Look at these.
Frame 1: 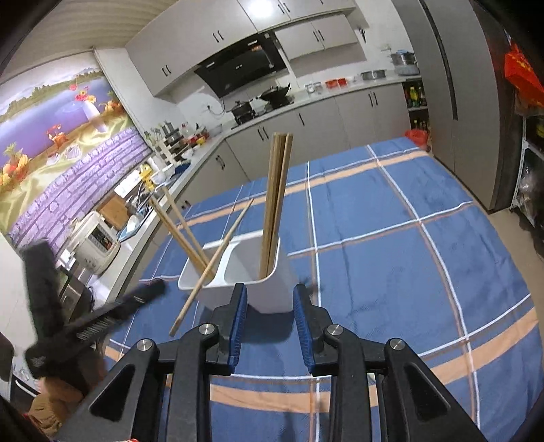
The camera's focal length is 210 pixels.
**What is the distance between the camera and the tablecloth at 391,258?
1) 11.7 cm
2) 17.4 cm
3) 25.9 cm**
3

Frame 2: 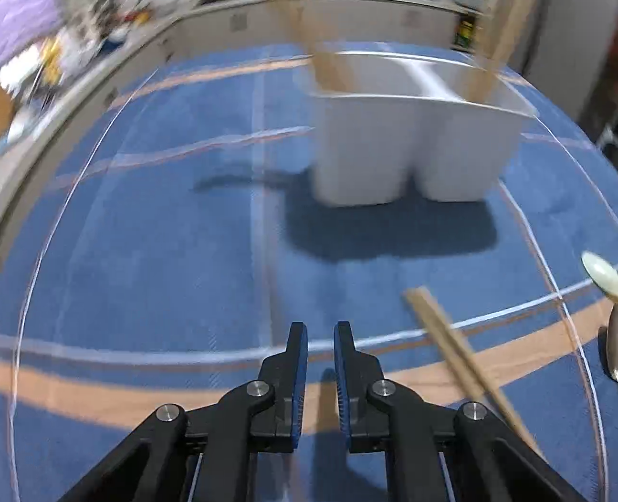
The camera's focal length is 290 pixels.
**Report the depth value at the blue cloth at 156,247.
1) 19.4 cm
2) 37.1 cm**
1

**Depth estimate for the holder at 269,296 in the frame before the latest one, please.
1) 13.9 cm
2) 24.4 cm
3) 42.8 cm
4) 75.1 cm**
2

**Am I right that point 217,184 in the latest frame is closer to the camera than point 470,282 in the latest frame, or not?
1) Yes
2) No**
2

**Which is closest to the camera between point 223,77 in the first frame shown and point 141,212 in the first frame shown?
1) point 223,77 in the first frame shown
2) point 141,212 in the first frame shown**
2

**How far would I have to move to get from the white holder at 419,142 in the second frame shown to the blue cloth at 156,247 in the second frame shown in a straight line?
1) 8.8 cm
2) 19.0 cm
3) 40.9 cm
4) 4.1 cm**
2

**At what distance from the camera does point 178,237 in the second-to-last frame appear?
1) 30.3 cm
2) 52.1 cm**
1

